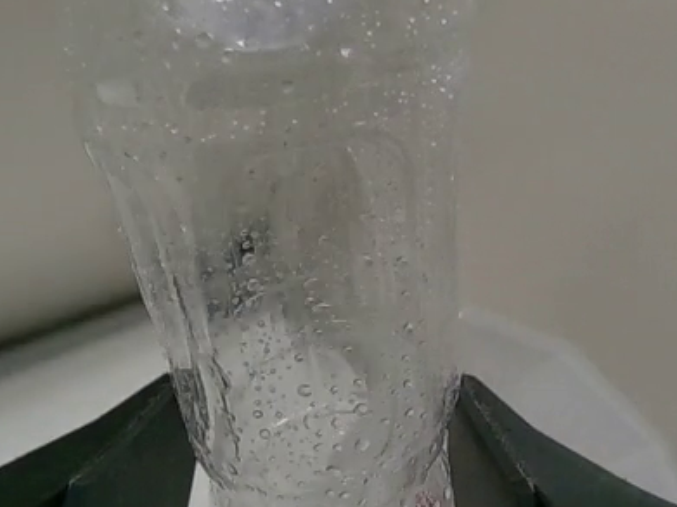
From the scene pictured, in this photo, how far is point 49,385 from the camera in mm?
589

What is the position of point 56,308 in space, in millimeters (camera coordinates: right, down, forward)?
(-245, 48, 589)

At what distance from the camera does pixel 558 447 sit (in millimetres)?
97

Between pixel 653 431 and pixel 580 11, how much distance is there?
373 mm

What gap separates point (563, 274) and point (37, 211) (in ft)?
1.453

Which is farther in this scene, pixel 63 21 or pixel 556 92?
pixel 556 92

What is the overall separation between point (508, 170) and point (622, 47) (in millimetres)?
138

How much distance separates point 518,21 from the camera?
592 mm

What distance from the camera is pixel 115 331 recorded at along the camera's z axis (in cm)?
66.7

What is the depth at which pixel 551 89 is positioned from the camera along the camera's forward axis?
0.589 metres

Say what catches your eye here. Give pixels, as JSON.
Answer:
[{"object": "bottle", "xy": [300, 288]}]

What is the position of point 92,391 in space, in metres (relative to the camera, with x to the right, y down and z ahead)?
(-0.222, 0.125, 0.606)

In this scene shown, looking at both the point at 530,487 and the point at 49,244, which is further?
the point at 49,244

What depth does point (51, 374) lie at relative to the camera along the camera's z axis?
59.8 centimetres

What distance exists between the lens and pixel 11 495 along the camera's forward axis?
0.259 feet

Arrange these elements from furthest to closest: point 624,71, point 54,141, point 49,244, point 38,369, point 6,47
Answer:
point 38,369, point 624,71, point 49,244, point 54,141, point 6,47

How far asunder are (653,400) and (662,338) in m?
0.061

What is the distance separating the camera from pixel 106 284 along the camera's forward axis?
62.2 centimetres
